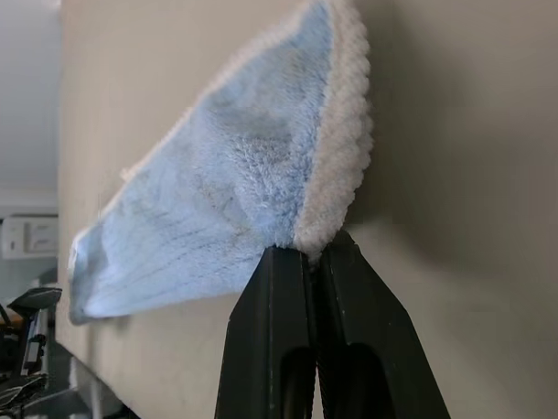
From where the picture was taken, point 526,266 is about 8.1 cm away.
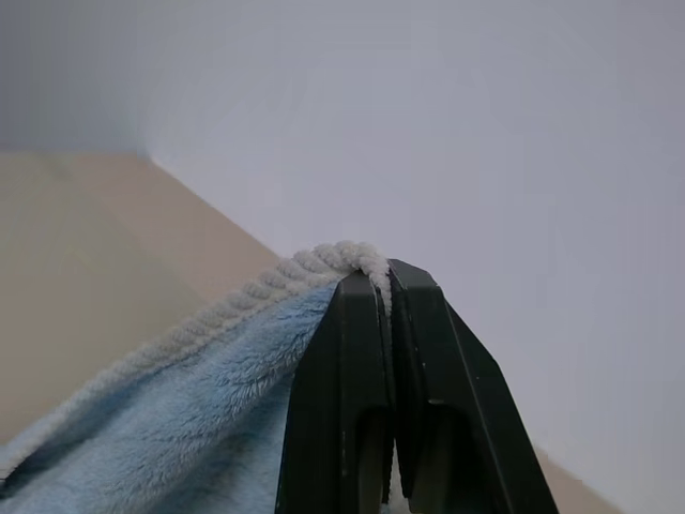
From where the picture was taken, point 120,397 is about 10.9 cm away.
